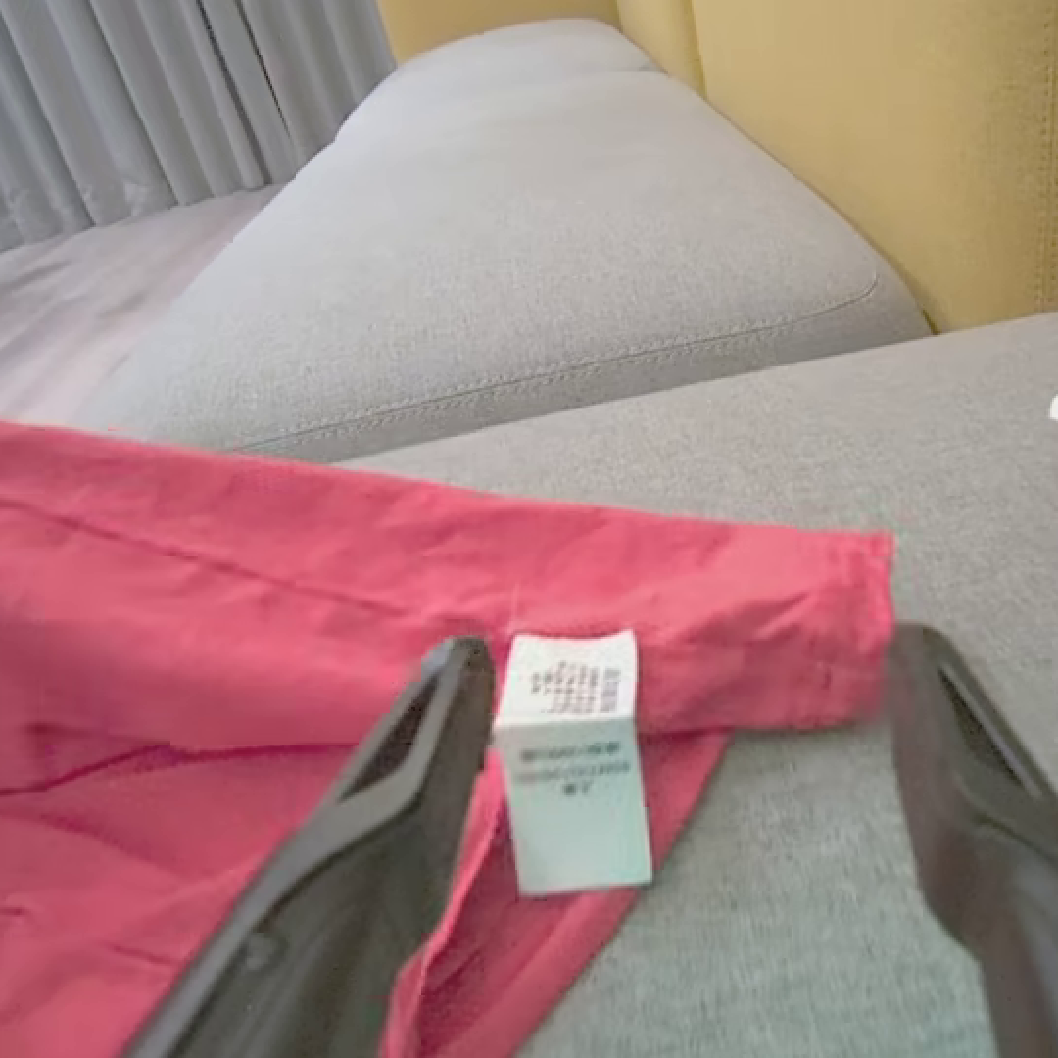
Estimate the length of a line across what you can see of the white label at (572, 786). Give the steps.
True size ≈ 4.7 cm
Endpoints: (561, 640), (580, 892)
Size in the image = sqrt((580 - 561)^2 + (892 - 640)^2) = 253 px
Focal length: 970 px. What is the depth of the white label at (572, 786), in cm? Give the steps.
Distance from the camera = focal length * true size / size in the image = 970 * 4.7 / 253 = 18.0 cm
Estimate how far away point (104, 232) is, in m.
3.16
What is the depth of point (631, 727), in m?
0.17
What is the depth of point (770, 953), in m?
0.17
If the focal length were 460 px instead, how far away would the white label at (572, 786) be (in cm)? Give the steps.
Distance from the camera = focal length * true size / size in the image = 460 * 4.7 / 253 = 8.5 cm
